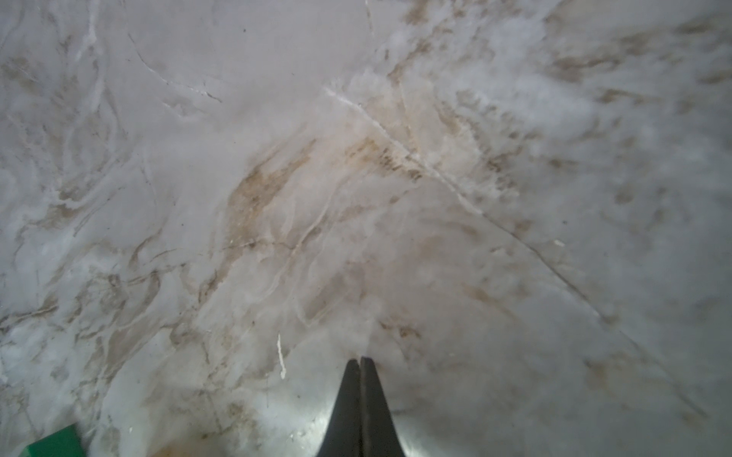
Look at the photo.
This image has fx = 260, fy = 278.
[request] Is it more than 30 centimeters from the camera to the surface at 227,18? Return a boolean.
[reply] false
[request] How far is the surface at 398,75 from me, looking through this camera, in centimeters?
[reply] 11.0 centimeters
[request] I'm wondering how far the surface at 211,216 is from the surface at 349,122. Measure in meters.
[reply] 0.087 meters
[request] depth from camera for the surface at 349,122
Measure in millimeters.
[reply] 115 millimeters
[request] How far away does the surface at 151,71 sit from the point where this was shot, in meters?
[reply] 0.162 meters
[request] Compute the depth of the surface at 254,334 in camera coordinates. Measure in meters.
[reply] 0.124 meters
